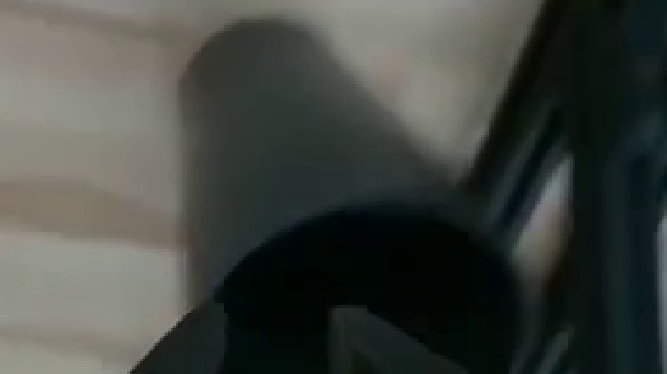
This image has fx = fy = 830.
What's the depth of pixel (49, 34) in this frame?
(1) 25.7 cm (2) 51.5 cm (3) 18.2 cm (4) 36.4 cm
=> 1
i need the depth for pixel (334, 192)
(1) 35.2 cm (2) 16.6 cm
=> 2
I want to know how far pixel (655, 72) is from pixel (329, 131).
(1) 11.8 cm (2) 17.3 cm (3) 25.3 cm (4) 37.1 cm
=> 1
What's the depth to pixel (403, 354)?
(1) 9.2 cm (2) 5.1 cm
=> 1
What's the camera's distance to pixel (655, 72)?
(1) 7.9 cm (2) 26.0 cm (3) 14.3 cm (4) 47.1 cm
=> 2
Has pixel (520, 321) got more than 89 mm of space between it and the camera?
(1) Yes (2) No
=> 1
